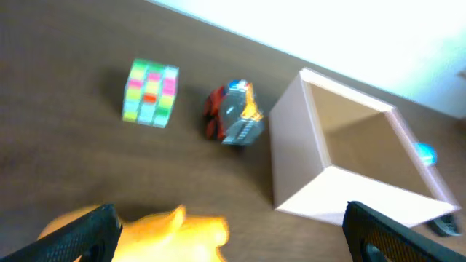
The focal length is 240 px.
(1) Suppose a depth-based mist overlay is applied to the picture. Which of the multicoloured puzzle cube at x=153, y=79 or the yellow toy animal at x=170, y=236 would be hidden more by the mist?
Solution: the multicoloured puzzle cube
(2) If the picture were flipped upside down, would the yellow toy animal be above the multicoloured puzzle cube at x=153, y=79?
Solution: yes
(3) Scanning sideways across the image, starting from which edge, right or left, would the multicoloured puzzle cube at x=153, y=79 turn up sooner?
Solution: left
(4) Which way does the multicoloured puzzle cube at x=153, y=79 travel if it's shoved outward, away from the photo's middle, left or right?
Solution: left
